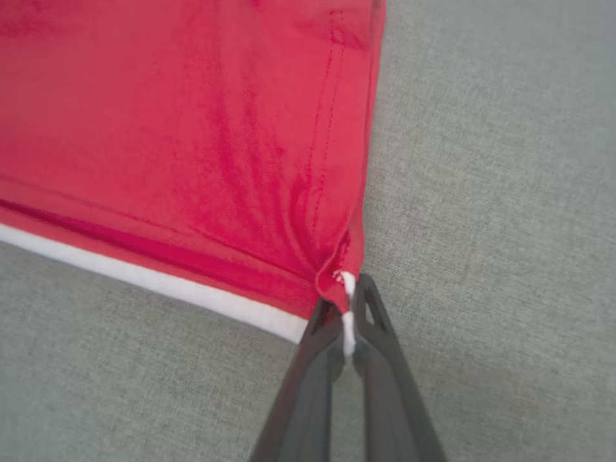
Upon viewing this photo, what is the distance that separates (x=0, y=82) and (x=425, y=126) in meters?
0.18

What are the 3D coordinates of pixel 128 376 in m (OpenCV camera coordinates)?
(-0.063, 0.052, 0.118)

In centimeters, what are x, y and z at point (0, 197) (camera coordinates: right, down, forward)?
(-11.9, -1.3, 13.1)

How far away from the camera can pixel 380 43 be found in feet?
0.42

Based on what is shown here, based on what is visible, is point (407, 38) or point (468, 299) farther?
point (407, 38)

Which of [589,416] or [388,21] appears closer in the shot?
[589,416]

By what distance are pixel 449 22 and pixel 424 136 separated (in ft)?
0.19

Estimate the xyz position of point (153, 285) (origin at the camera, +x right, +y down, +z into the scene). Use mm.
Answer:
(-55, 19, 119)

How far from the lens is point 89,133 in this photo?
0.13 m

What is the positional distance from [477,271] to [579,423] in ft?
0.21

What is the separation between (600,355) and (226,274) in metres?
0.14

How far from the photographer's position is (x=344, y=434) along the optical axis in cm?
10.6

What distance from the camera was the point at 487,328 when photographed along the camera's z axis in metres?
0.11

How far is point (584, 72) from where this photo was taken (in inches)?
4.85

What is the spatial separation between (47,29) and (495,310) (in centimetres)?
21.5

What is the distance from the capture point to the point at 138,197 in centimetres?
12.5

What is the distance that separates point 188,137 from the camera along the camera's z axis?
127 millimetres

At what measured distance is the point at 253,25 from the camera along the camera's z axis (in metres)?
0.13

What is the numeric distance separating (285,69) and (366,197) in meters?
0.06

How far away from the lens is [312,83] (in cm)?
12.4

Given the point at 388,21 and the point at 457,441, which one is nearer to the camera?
the point at 457,441
